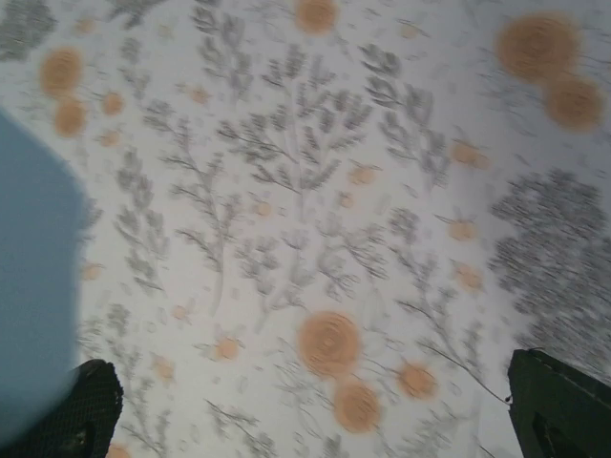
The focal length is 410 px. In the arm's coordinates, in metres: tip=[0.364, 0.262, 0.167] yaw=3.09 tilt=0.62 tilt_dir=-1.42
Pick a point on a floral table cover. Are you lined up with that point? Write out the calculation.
Floral table cover: pixel (395, 178)
Where the gripper would land if lowered vertically: (357, 329)
Gap right in the image: about 0.025 m
Gap up in the image: about 0.091 m
Image right, in the arm's axes = (cos(yaw), sin(yaw)) = (cos(3.09), sin(3.09)) = (-0.999, 0.052)
Image up, in the arm's axes = (-sin(yaw), cos(yaw)) = (-0.052, -0.999)
Move = gap right * image right + gap up * image up = 0.025 * (-0.999, 0.052) + 0.091 * (-0.052, -0.999) = (-0.030, -0.090) m
Target = tip + move = (0.364, 0.262) + (-0.030, -0.090) = (0.334, 0.172) m
Distance to move = sqrt((-0.030)^2 + (-0.090)^2) = 0.095 m
Lined up (within 0.02 m)? 0.095 >= 0.02, so no
